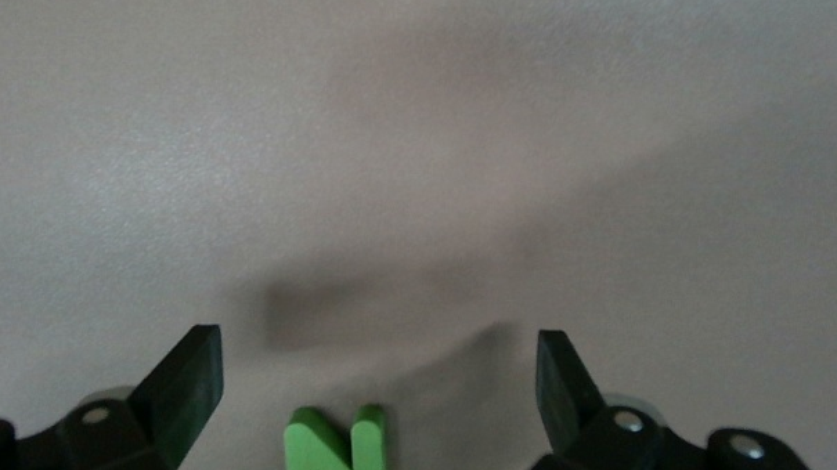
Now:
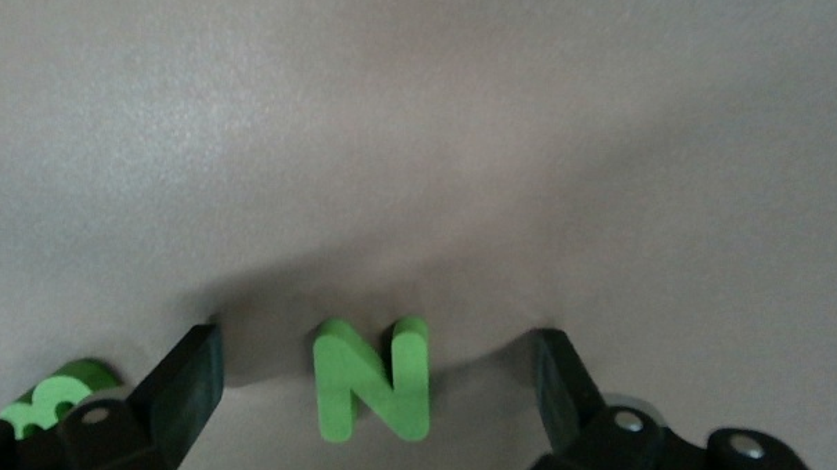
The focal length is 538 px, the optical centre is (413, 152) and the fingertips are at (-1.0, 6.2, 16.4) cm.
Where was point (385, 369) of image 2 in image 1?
[346, 455]
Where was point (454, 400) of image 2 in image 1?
out of view
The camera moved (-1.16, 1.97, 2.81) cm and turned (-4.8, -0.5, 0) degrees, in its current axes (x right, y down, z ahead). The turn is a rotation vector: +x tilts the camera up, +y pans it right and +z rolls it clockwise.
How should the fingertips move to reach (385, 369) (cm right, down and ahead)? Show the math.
In image 1: (346, 455)
Lens distortion: small
Without the rotation = (346, 455) rotated by (4.8, 0.5, 0) degrees = (353, 398)
Disparity in x = 353 - 385 = -32 px
Pixels from centre = 353 - 413 = -60 px
Depth = (focal length × move right - pixels from centre × move ahead) / disparity = (538 × (-1.16) - (-60) × 2.81) / (-32) = (-624.08 - (-168.6)) / (-32) = -455.48 / (-32) = 14.2 cm
Right of the camera = (x - centre x) × depth / focal length = (385 - 413) × 14.2 / 538 = -0.7 cm
Down from the camera = (y - centre y) × depth / focal length = (369 - 152) × 14.2 / 538 = 5.7 cm
From the fingertips = (right, down, depth) - fingertips = (-0.7, 5.7, 14.2) - (-1.0, 6.2, 16.4) = (0.3, -0.5, -2.2) cm
Between the fingers? yes
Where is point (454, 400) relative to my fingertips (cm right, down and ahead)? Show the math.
In image 1: out of view, so can't triangulate
Depth ≈ 14.9 cm
Right of the camera = (x - centre x) × depth / focal length = (454 - 413) × 14.9 / 538 = 1.1 cm
Down from the camera = (y - centre y) × depth / focal length = (400 - 152) × 14.9 / 538 = 6.9 cm
From the fingertips = (right, down, depth) - fingertips = (1.1, 6.9, 14.9) - (-1.0, 6.2, 16.4) = (2.1, 0.7, -1.5) cm
Between the fingers? maybe
